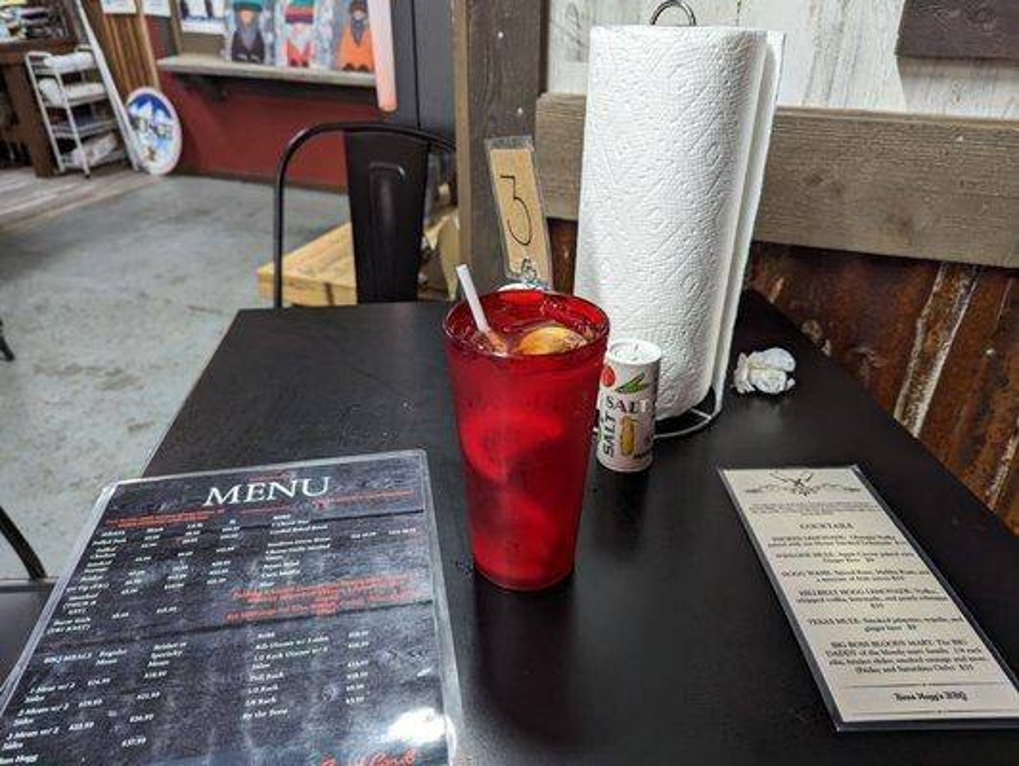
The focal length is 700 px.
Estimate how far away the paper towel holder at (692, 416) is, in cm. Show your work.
Edge pixels: (654, 440), (724, 392)
Real size ≈ 9.4 cm
Size in pixels = √((724 - 654)² + (440 - 392)²) = 85 px
Depth = focal length · real size / size in pixels = 700 · 9.4 / 85 = 77.4 cm
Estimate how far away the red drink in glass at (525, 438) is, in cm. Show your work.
Edge pixels: (538, 288), (493, 583)
Real size ≈ 21.9 cm
Size in pixels = √((538 - 493)² + (583 - 288)²) = 298 px
Depth = focal length · real size / size in pixels = 700 · 21.9 / 298 = 51.4 cm
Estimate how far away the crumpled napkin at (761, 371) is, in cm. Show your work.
Edge pixels: (733, 371), (795, 371)
Real size ≈ 7.5 cm
Size in pixels = 795 - 733 = 62 px
Depth = focal length · real size / size in pixels = 700 · 7.5 / 62 = 84.7 cm
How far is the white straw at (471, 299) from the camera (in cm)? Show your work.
Edge pixels: (459, 264), (485, 334)
Real size ≈ 5.8 cm
Size in pixels = √((485 - 459)² + (334 - 264)²) = 75 px
Depth = focal length · real size / size in pixels = 700 · 5.8 / 75 = 54.1 cm
